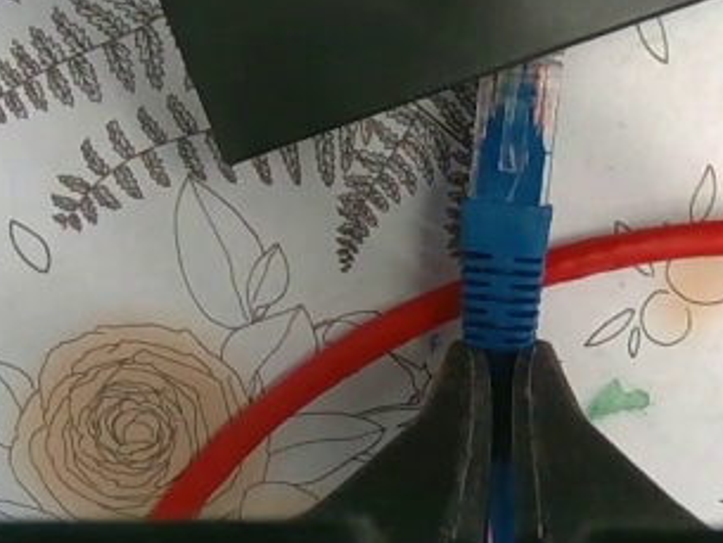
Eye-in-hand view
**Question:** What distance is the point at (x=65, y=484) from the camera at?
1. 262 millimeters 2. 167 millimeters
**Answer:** 2

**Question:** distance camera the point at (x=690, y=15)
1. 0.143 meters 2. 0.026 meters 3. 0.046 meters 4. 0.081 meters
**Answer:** 1

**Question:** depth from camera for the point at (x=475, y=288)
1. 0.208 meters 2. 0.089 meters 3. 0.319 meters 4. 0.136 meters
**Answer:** 4

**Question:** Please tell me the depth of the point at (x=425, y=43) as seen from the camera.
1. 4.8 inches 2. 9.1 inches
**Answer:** 1

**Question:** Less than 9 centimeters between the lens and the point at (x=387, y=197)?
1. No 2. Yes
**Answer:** 1

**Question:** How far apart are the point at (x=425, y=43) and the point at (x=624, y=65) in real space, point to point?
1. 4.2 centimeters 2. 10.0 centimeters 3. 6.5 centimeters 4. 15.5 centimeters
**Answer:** 1

